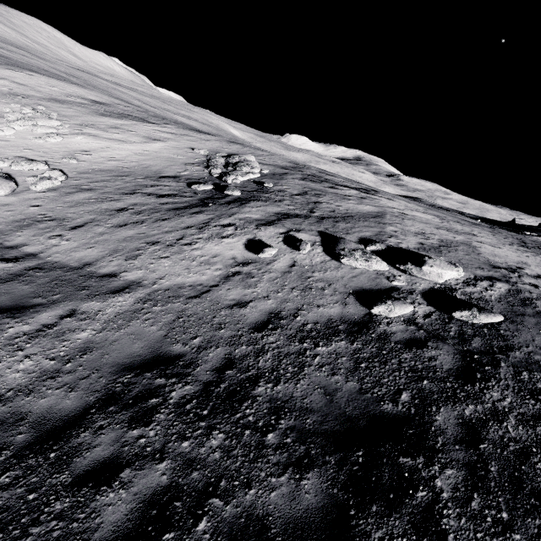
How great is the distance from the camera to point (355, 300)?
725 centimetres

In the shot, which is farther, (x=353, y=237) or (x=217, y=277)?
(x=353, y=237)

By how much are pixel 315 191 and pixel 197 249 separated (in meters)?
8.48

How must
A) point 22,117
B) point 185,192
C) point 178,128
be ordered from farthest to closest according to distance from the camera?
1. point 178,128
2. point 22,117
3. point 185,192

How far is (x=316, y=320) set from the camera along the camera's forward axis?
21.7ft

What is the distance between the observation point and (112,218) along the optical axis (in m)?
11.2

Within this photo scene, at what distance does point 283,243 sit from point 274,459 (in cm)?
680

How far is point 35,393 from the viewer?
491cm

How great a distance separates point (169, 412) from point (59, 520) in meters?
1.68

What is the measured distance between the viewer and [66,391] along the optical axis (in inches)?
195

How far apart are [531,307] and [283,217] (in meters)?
8.50

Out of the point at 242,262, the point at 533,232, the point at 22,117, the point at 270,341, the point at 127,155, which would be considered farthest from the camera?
the point at 533,232

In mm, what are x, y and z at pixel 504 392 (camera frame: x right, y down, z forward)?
(4283, 2238, 4957)

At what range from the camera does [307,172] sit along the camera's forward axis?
20219 mm

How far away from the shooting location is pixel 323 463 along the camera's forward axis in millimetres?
3926

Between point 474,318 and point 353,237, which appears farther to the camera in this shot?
point 353,237

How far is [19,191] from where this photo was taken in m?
12.7

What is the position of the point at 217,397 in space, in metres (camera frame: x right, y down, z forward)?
(-0.95, 2.29, 4.86)

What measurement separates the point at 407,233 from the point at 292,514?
1109 centimetres

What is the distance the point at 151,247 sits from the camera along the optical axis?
939 centimetres

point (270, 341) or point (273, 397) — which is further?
point (270, 341)

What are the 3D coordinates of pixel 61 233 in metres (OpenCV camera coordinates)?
(-7.86, -1.38, 10.16)

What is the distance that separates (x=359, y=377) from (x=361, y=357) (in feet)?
1.77
